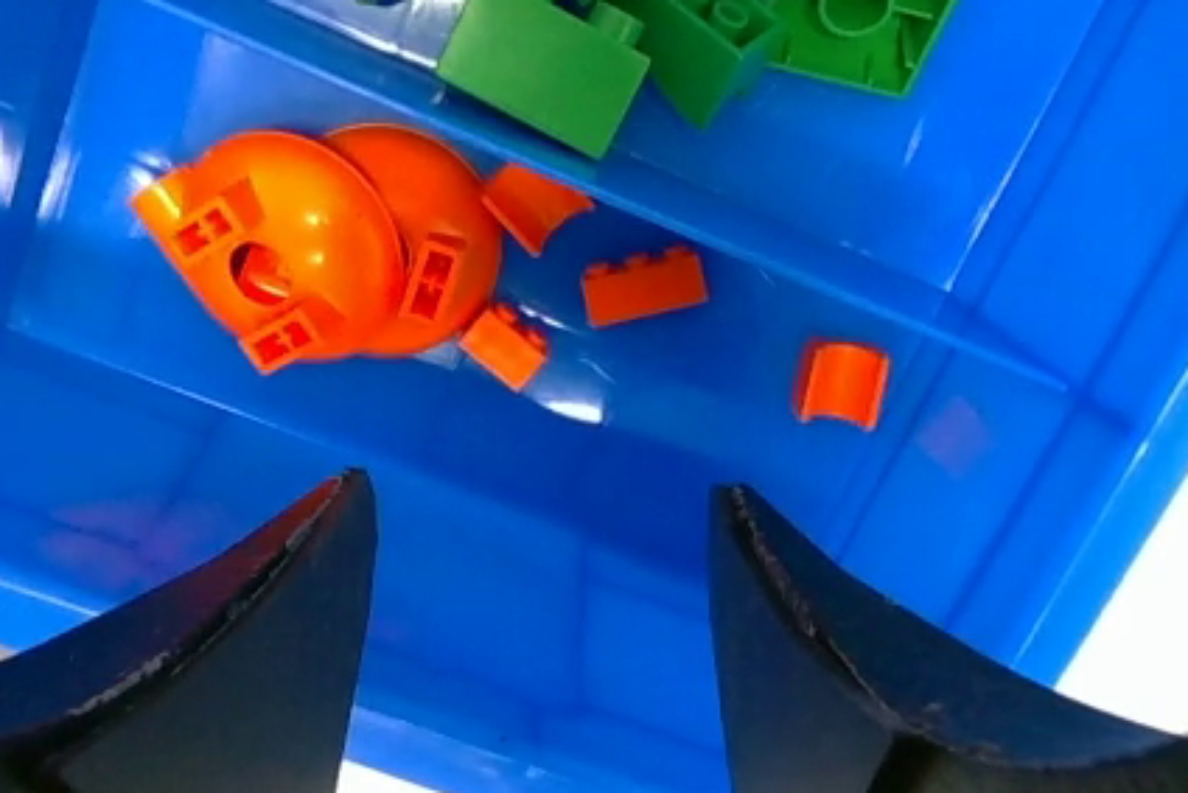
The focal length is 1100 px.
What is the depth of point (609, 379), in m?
0.23
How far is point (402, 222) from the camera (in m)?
0.21
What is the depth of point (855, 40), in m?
0.20
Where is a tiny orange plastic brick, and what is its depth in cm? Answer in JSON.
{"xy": [844, 376], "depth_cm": 22.7}
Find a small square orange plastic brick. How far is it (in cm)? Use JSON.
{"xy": [502, 343], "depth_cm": 22.3}
